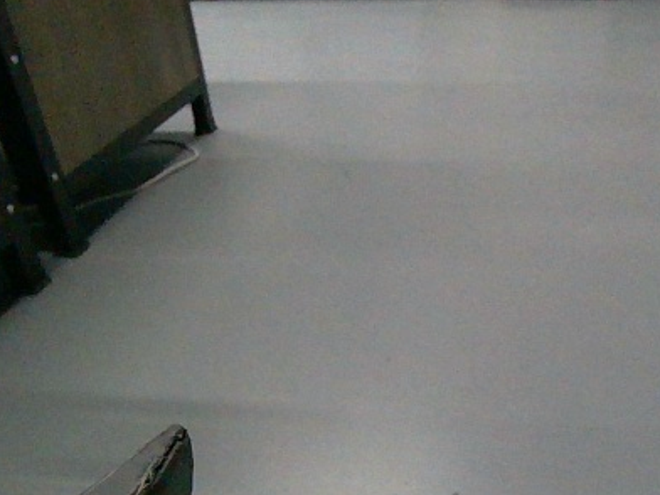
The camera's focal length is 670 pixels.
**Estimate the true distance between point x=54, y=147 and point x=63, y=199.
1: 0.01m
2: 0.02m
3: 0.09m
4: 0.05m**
3

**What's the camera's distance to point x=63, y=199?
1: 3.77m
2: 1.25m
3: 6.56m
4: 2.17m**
2

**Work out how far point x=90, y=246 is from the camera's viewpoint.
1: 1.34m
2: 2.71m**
1

